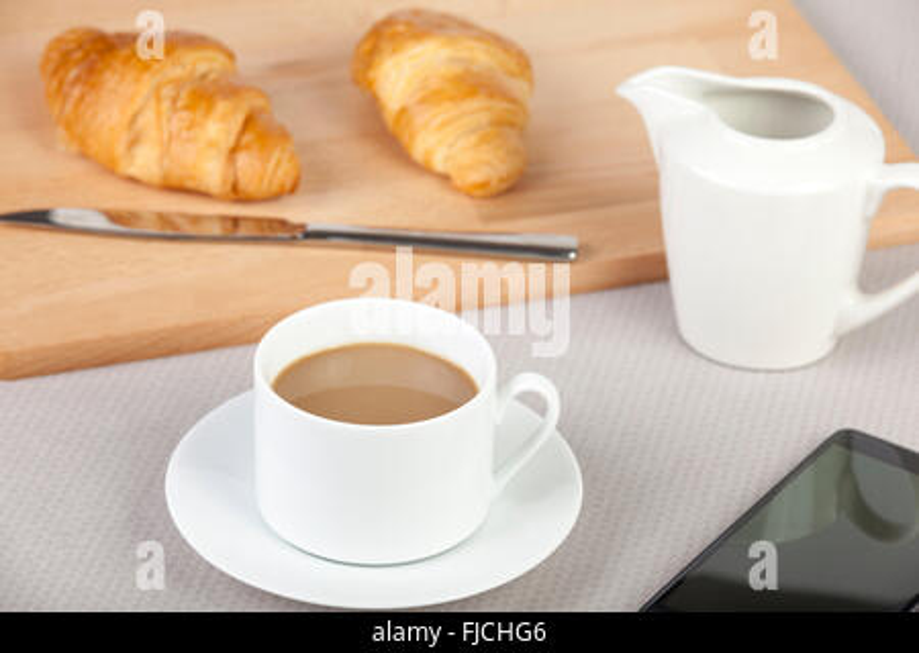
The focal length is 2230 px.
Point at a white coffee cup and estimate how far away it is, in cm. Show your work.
Location: (387, 460)
Opposite edges: (256, 478), (556, 392)
Apparent span = sqrt((556 - 256)^2 + (478 - 392)^2) = 312 px
Real span: about 10.9 cm
Depth = focal length * real span / apparent span = 2230 * 10.9 / 312 = 77.9 cm
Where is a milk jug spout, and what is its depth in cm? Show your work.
Location: (670, 96)
Opposite edges: (636, 107), (730, 78)
Apparent span = sqrt((730 - 636)^2 + (107 - 78)^2) = 98 px
Real span: about 4.0 cm
Depth = focal length * real span / apparent span = 2230 * 4.0 / 98 = 91.0 cm
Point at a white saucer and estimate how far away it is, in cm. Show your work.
Location: (370, 588)
Opposite edges: (170, 511), (566, 531)
Apparent span = sqrt((566 - 170)^2 + (531 - 511)^2) = 397 px
Real span: about 14.1 cm
Depth = focal length * real span / apparent span = 2230 * 14.1 / 397 = 79.2 cm
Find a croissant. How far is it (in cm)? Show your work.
Location: (168, 115)
Opposite edges: (41, 62), (299, 170)
Apparent span = sqrt((299 - 41)^2 + (170 - 62)^2) = 280 px
Real span: about 12.8 cm
Depth = focal length * real span / apparent span = 2230 * 12.8 / 280 = 101.9 cm
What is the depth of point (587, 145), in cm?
106.6
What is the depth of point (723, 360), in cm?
92.8
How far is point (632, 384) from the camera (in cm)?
91.8
